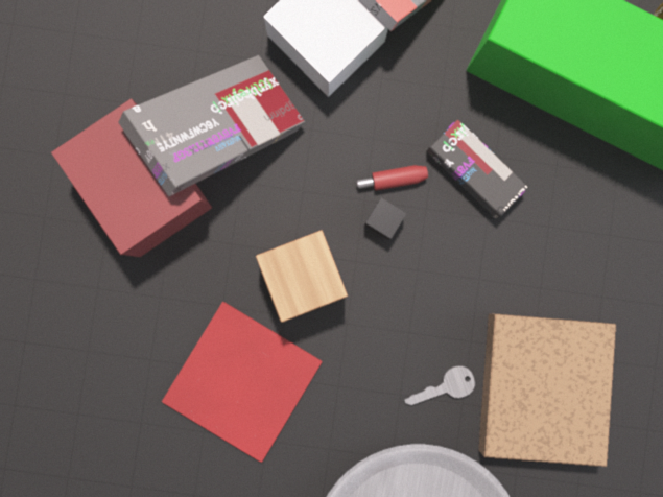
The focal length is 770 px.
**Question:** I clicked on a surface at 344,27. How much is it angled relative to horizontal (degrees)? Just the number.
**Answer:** 0

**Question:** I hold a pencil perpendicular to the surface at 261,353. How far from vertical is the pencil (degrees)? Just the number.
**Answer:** 0

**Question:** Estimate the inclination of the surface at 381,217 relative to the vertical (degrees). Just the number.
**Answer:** 90

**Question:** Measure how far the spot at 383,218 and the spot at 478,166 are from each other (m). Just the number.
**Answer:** 0.07

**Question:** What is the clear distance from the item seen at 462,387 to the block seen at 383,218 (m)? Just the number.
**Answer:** 0.09

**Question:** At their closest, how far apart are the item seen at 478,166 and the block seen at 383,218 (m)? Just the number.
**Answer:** 0.04

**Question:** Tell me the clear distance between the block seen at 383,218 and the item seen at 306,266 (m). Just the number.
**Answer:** 0.03

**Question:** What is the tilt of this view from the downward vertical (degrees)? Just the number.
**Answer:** 3

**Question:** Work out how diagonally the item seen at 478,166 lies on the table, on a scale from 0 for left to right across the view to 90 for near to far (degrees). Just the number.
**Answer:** 44

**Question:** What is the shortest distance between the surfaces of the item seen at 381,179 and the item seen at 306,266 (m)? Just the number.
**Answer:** 0.04

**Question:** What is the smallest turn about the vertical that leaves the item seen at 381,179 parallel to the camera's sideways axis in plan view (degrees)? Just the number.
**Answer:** 10

